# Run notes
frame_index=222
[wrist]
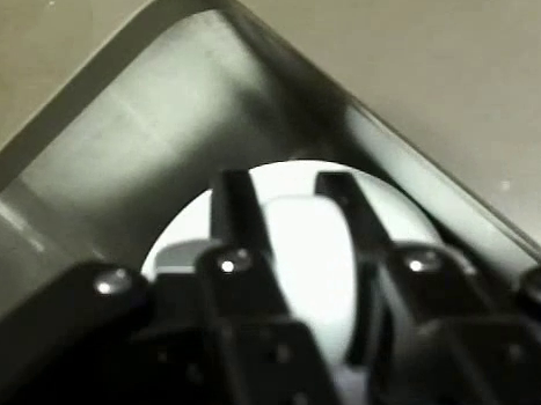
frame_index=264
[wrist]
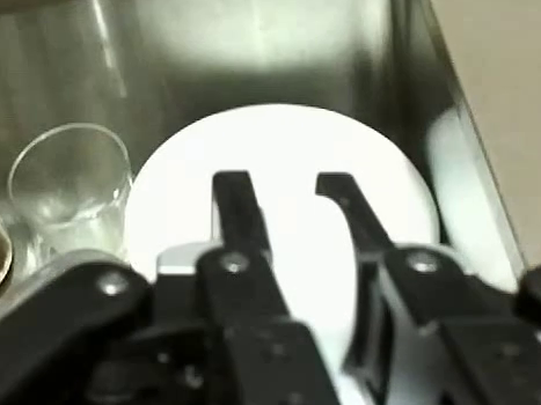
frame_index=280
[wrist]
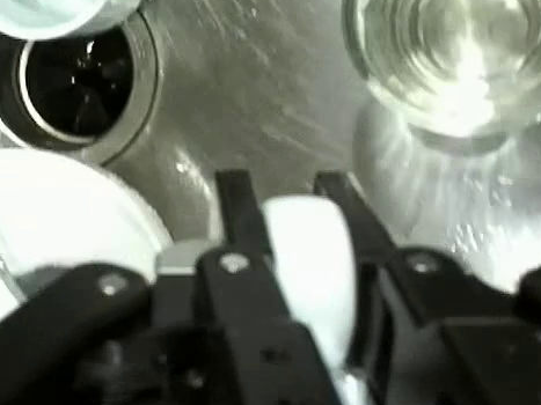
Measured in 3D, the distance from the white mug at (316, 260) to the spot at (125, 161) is 32.4 centimetres.
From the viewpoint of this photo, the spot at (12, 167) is 41.1 centimetres away.
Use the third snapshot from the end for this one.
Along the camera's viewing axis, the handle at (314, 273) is 14.5 centimetres out.
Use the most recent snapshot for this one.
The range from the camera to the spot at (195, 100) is 44.5 centimetres.
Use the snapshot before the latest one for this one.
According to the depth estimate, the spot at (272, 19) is 47.5 centimetres from the camera.
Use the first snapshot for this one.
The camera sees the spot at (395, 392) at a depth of 13.5 centimetres.
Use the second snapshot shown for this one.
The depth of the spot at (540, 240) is 29.4 centimetres.
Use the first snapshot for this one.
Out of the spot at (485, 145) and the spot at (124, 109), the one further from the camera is the spot at (124, 109).
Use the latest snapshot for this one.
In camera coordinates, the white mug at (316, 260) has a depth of 14.3 centimetres.
